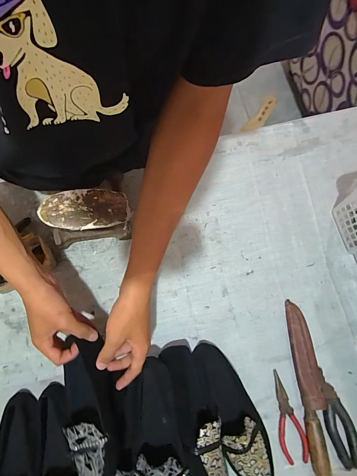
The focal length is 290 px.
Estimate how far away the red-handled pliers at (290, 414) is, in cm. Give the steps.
Edge pixels: (277, 372), (303, 462)
Real size parallel to the image plane ≈ 17.2 cm
Size in pixels = sqrt((303 - 277)^2 + (462 - 372)^2) = 94 px
Distance from the camera = focal length * real size / size in pixels = 290 * 17.2 / 94 = 53.1 cm
